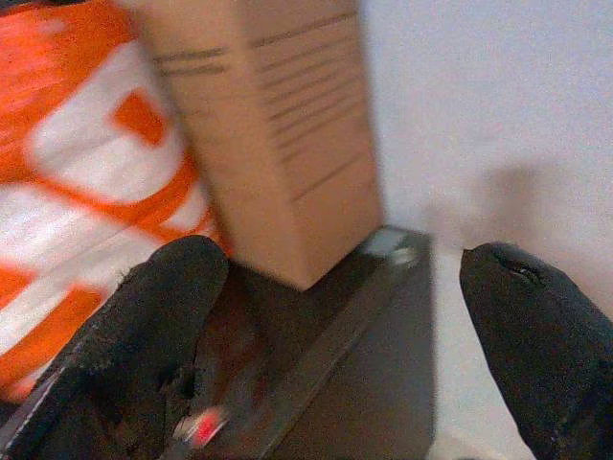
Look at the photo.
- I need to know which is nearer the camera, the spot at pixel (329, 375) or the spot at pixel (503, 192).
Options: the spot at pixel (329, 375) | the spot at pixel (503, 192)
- the spot at pixel (329, 375)
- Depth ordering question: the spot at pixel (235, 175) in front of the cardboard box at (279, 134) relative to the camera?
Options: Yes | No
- No
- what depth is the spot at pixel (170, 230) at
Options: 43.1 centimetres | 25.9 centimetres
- 43.1 centimetres
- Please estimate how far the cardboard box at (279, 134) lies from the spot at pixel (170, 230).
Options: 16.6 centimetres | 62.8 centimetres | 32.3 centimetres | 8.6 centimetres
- 16.6 centimetres
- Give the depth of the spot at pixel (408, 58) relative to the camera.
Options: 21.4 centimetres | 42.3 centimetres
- 42.3 centimetres
